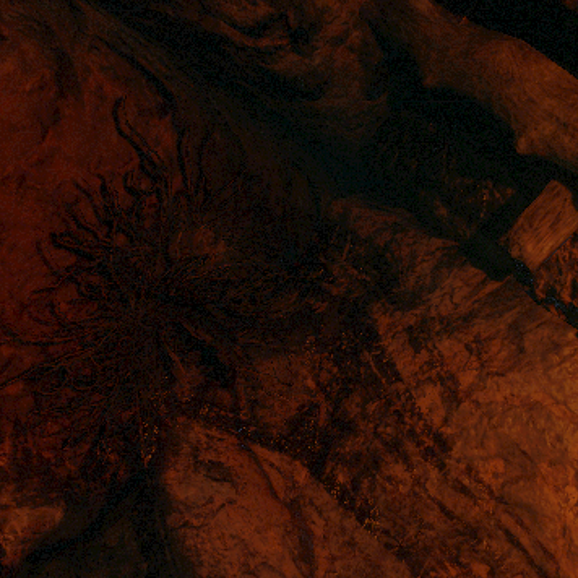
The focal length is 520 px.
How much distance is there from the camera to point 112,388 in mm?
3148

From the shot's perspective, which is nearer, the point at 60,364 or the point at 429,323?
the point at 60,364

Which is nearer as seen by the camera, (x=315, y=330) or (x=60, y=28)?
(x=60, y=28)

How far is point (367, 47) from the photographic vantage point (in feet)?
10.2

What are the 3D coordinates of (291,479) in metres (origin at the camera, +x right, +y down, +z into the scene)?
(0.02, 1.18, 3.12)

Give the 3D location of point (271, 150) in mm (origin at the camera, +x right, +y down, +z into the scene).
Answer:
(-82, -857, 3424)

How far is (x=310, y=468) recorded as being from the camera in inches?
120

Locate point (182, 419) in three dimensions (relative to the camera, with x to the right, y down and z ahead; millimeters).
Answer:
(-641, 825, 3309)

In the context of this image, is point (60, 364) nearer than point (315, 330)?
Yes

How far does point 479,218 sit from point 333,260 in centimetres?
101

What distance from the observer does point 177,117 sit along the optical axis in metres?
2.93

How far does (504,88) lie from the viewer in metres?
2.28

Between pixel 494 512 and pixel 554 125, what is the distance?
1.83 m

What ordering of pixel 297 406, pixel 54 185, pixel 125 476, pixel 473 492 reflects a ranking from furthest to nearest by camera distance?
1. pixel 125 476
2. pixel 297 406
3. pixel 54 185
4. pixel 473 492

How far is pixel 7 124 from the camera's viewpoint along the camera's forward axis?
97.0 inches

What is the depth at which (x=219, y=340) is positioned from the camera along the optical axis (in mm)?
2819

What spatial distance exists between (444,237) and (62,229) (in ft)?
7.04

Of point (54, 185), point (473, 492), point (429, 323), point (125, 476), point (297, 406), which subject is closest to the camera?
point (473, 492)

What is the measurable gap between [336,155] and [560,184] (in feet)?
6.48

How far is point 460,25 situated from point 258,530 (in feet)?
10.4

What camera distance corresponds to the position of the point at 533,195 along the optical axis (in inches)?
106

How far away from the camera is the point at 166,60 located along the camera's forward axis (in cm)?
309

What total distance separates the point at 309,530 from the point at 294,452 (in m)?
0.48
